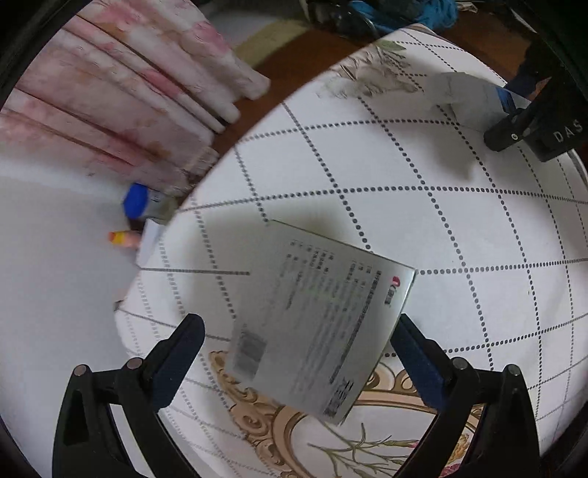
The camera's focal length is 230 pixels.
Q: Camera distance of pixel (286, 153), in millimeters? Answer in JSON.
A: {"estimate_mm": 151}
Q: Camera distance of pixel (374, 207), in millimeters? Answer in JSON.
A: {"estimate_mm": 130}
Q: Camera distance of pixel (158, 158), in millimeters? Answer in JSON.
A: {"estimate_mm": 620}
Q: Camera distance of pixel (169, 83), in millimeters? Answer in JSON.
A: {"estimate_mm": 473}
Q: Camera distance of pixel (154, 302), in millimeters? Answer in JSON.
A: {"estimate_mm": 189}
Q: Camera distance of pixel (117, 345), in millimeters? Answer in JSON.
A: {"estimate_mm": 428}
